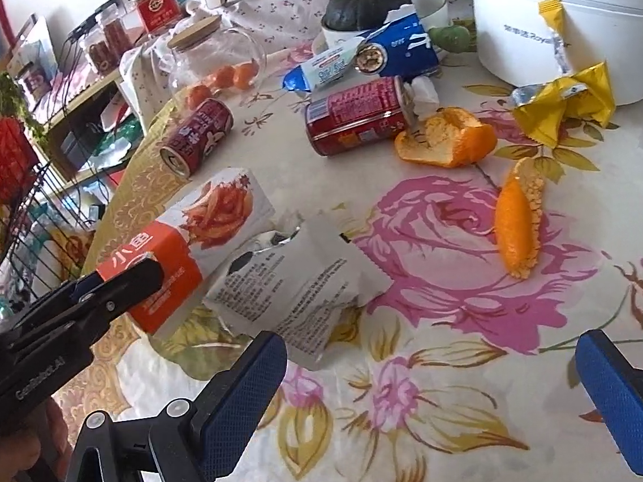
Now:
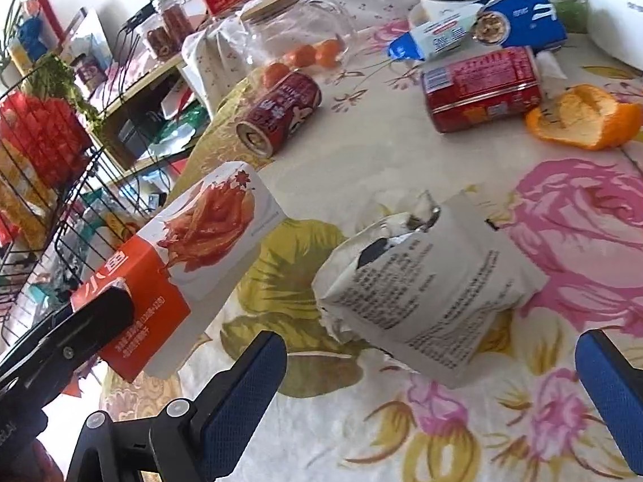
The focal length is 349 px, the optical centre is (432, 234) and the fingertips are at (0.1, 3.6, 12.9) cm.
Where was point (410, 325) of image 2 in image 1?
[268, 318]
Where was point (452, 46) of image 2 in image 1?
[334, 77]
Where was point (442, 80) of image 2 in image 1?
[321, 111]
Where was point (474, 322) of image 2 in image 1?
[321, 316]
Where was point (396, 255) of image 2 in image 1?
[255, 265]
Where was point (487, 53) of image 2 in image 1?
[361, 84]
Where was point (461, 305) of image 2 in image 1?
[304, 303]
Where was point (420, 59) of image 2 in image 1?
[307, 90]
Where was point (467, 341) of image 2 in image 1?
[318, 332]
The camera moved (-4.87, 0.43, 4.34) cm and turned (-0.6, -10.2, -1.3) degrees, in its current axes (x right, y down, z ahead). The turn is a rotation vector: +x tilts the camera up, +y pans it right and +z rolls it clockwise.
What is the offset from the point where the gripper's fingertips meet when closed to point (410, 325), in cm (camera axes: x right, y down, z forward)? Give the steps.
In image 1: (268, 318)
Lens distortion: too large to triangulate
Estimated depth ≈ 13.6 cm
Right of the camera ≈ -0.9 cm
Down from the camera ≈ 3.7 cm
From the fingertips = (right, down, depth) - fingertips = (-0.9, 3.7, 13.6) - (0.1, 3.6, 12.9) = (-1.0, 0.1, 0.7) cm
Between the fingers? maybe
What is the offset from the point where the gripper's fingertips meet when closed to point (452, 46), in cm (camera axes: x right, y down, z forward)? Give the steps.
In image 1: (334, 77)
Lens distortion: too large to triangulate
Estimated depth ≈ 24.5 cm
Right of the camera ≈ 1.5 cm
Down from the camera ≈ -14.8 cm
From the fingertips = (right, down, depth) - fingertips = (1.5, -14.8, 24.5) - (0.1, 3.6, 12.9) = (1.4, -18.4, 11.6) cm
Between the fingers? no
